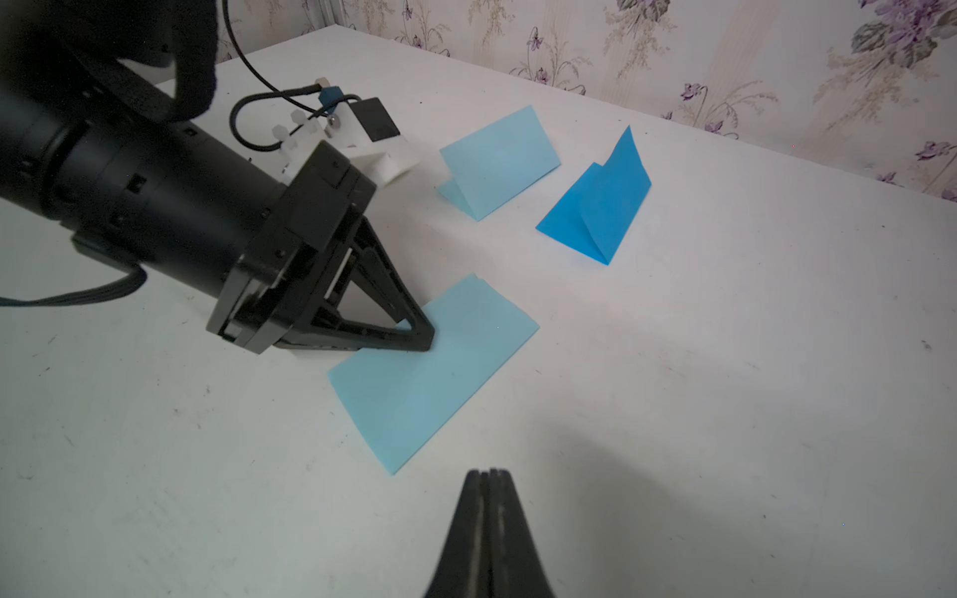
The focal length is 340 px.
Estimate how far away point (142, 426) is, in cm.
18.1
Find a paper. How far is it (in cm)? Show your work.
Pixel: (403, 391)
Endpoints: (357, 426), (494, 290)
Span in the image = sqrt((494 - 357)**2 + (426 - 290)**2) = 193 px
Actual span ~ 11.9 cm
Distance = focal length * actual span / span in the image = 340 * 11.9 / 193 = 21.0 cm
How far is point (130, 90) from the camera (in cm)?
11.5
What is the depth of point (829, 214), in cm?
30.8
